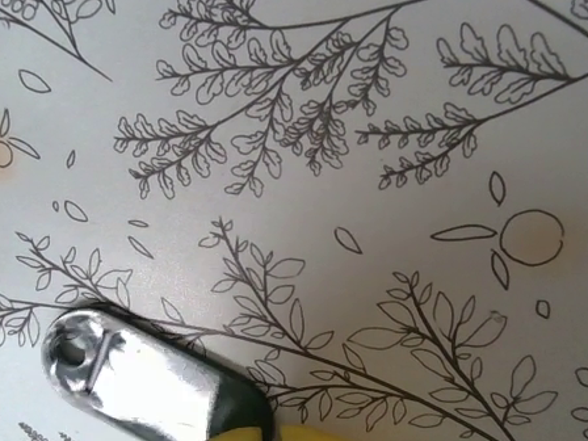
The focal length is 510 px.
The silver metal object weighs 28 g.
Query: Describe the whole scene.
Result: A pale surface printed with dark line drawings of branches, leaves and round shapes fills the view. A shiny metal object with a hole in its rounded end lies at the lower left, and something yellow shows at the bottom edge, probably part of the gripper.
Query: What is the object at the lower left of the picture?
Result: It is a shiny silver metal piece with a rounded end and a hole in it, possibly the handle of a utensil or tool.
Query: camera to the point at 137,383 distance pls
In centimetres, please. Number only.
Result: 9.9
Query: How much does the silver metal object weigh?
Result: 28 g
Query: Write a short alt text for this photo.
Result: A shiny metal object with a hole near one end rests on a pale surface printed with leafy branches.
